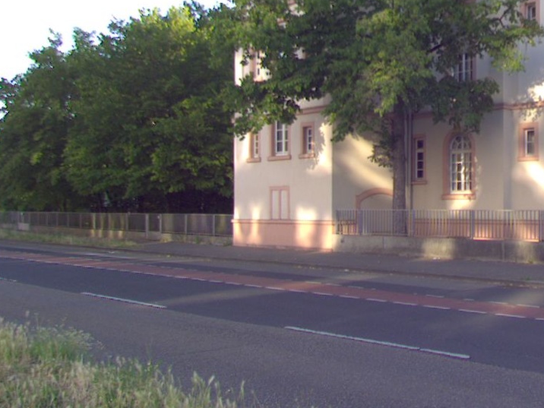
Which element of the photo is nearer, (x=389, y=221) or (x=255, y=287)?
(x=255, y=287)

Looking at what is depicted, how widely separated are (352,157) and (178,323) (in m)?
16.2

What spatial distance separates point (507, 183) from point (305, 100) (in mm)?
7531

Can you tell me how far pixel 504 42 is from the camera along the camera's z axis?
21.3 m

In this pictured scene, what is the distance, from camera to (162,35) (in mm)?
36675

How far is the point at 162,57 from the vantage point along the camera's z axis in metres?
36.9

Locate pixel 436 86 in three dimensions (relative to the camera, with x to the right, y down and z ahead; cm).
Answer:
(504, -353, 2290)

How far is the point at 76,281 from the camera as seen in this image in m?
17.6

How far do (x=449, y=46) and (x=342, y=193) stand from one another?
20.0 feet

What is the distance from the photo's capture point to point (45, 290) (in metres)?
15.4

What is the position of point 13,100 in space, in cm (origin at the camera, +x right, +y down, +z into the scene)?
(-1416, -569, 4657)

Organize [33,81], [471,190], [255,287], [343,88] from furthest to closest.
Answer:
[33,81]
[471,190]
[343,88]
[255,287]

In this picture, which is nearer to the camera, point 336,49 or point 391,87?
point 391,87

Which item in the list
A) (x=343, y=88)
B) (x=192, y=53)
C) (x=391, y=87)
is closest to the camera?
(x=391, y=87)

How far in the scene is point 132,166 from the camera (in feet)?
121

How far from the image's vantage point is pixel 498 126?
24.2 metres

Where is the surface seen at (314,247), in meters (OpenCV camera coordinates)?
(1.48, 1.44, 26.04)

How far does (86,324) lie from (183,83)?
30096 mm

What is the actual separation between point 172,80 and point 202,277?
17.9 meters

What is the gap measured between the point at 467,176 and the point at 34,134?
1012 inches

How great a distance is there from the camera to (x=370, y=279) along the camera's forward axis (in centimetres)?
1767

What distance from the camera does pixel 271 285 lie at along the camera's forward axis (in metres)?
16.4
